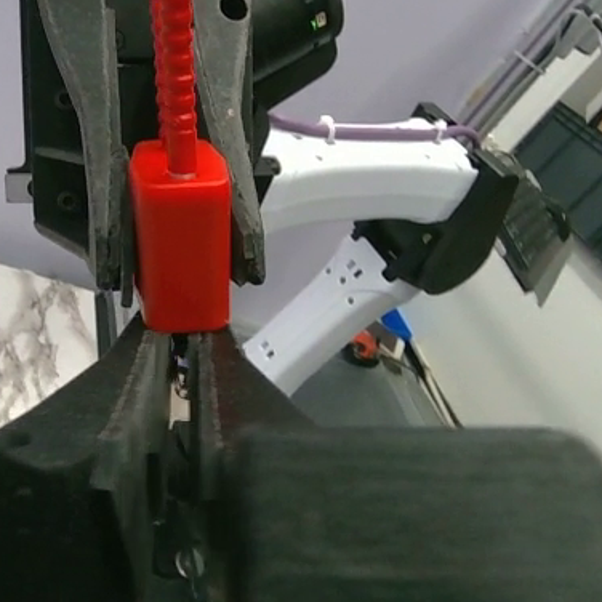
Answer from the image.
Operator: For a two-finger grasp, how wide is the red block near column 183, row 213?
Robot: about 1.7 centimetres
